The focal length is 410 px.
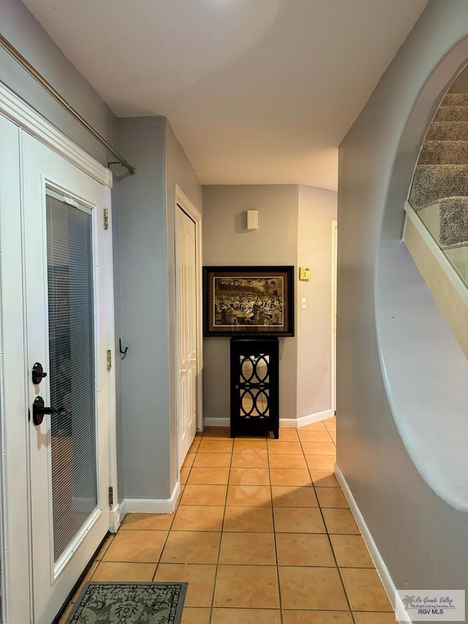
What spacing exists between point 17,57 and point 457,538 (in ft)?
6.65

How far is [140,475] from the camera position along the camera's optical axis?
2.47 m

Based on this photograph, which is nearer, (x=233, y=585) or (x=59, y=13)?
(x=59, y=13)

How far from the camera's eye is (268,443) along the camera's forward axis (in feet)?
11.9

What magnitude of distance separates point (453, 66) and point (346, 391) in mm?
1804

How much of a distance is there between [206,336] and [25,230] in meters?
2.66

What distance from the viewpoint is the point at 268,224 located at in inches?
155

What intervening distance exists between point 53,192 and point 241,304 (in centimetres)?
249

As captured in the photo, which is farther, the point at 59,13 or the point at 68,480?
the point at 68,480

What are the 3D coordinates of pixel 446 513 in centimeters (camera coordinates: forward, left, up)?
(134, -69, -66)

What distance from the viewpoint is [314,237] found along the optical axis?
4.05 metres

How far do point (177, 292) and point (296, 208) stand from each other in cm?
171

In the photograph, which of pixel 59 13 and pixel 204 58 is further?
pixel 204 58

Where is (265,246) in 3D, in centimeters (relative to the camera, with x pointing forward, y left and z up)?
(396, -30, 63)

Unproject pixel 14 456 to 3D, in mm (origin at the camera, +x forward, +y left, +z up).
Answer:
(1379, 737, -485)

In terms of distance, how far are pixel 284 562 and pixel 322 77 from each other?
2367 mm

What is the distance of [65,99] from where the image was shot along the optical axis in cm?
173

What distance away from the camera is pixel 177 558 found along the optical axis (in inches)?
81.1

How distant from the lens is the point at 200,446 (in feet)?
11.6

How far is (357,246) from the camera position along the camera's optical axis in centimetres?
234

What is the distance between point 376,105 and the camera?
2.06m

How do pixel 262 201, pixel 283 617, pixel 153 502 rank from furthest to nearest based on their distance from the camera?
pixel 262 201
pixel 153 502
pixel 283 617

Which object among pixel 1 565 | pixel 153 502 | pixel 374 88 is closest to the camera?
pixel 1 565
